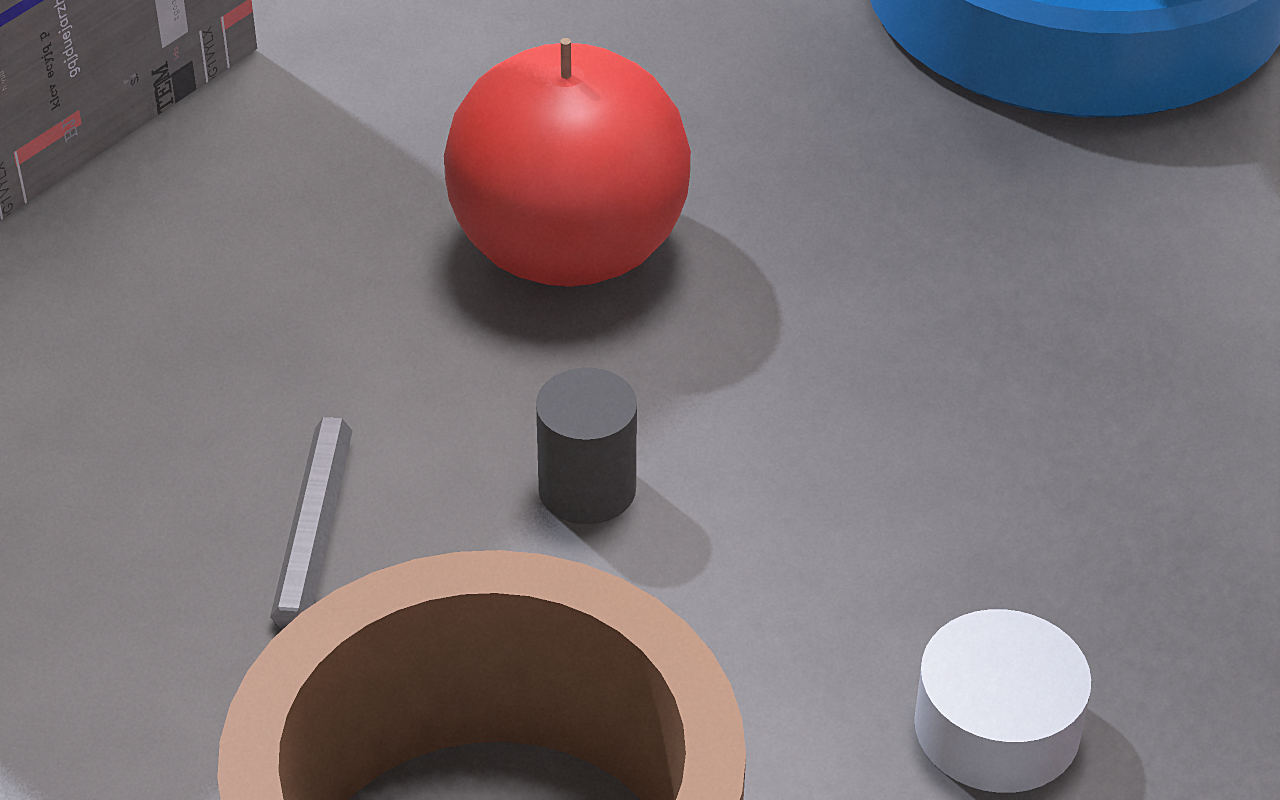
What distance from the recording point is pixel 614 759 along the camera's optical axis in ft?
1.79

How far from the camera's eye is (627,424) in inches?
22.94

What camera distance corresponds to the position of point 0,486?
0.61 m

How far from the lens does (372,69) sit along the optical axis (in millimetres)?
715

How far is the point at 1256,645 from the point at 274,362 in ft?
0.78

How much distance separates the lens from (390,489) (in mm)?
607

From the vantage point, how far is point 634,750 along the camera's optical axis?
537mm

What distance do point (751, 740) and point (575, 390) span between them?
89mm

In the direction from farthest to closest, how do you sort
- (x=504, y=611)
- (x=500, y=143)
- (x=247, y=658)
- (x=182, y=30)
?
(x=182, y=30) > (x=500, y=143) > (x=247, y=658) > (x=504, y=611)

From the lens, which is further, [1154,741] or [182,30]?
[182,30]

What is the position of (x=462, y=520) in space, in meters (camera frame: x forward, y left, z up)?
(0.600, 0.040, -0.027)

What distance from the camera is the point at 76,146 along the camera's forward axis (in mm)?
679

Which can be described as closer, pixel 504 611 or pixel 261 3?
pixel 504 611

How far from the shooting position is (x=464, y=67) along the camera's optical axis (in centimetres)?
71.5

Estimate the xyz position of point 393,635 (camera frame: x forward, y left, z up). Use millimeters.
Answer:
(523, 49, -46)

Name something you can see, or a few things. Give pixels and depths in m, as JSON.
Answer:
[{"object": "cap", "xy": [1002, 700], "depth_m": 0.543}]

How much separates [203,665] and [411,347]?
0.11 meters

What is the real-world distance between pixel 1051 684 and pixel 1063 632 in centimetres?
1.4
